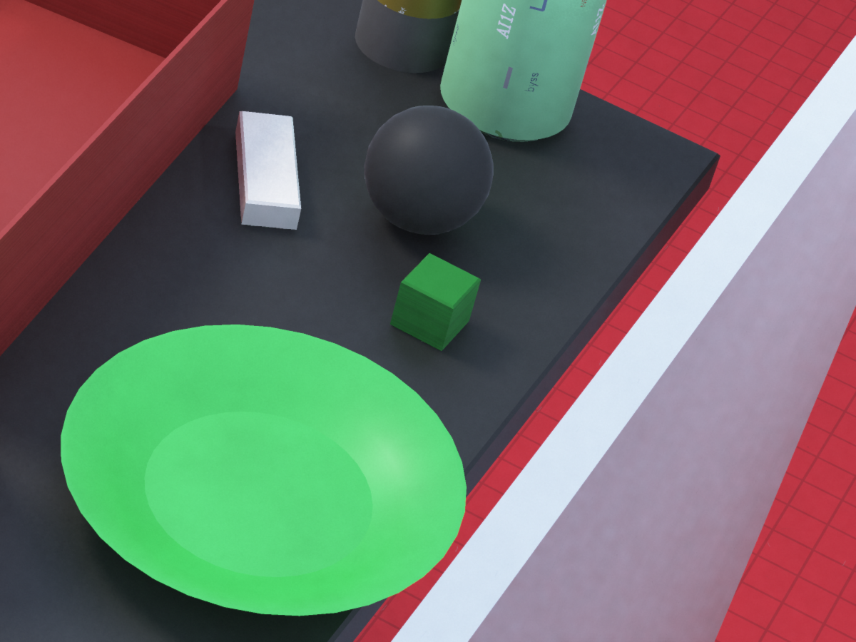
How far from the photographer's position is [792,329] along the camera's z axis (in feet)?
4.074

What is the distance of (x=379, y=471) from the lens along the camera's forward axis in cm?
120.5

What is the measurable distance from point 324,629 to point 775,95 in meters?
1.975

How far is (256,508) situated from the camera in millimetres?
1173

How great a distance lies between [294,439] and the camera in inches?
47.82

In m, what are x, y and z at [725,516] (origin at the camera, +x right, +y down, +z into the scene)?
(0.167, 0.110, 1.372)

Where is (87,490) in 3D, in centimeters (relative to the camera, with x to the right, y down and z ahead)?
(-15.8, 7.9, 113.6)

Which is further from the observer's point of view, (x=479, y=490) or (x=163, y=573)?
(x=479, y=490)

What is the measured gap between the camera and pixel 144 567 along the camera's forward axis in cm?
110.1

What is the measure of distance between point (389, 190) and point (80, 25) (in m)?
0.242

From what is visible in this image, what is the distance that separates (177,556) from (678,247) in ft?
5.415

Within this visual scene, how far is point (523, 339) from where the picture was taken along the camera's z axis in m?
1.316

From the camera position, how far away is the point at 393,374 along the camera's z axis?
1235 mm

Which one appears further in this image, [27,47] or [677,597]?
[27,47]

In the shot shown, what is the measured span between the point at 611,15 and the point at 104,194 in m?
1.857

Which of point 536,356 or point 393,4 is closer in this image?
point 536,356

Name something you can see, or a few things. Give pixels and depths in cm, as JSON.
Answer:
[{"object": "plate", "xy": [263, 470], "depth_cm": 119.3}]

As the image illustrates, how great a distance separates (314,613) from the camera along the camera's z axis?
1102 mm
